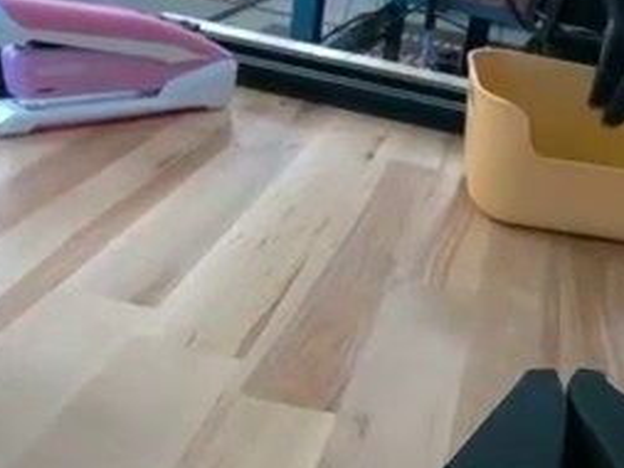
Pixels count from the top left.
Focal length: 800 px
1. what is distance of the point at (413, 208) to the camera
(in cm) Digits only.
49.8
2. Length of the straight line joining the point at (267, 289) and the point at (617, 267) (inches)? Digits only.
8.2
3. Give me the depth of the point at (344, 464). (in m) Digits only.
0.285
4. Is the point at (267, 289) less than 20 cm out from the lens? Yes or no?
No.
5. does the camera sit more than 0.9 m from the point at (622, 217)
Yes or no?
No.
